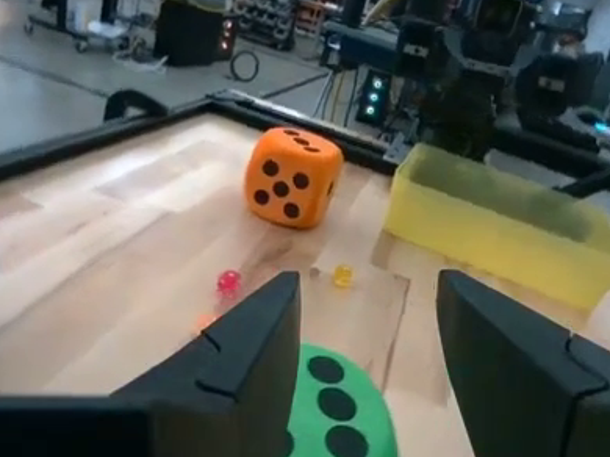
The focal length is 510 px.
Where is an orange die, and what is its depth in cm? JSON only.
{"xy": [296, 161], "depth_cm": 49.0}
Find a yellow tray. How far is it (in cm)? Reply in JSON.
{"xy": [501, 224], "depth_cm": 52.2}
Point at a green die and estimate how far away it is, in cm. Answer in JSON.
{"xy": [341, 432], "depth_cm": 19.1}
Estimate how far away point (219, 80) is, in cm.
466.5
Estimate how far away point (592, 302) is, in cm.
52.0
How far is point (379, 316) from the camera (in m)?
0.415
